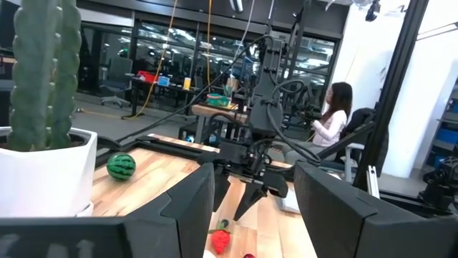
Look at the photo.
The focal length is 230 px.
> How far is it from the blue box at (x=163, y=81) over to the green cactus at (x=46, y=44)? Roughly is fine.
4324mm
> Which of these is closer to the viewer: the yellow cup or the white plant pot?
The white plant pot, by the look of it.
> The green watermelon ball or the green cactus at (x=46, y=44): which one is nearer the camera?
That would be the green cactus.
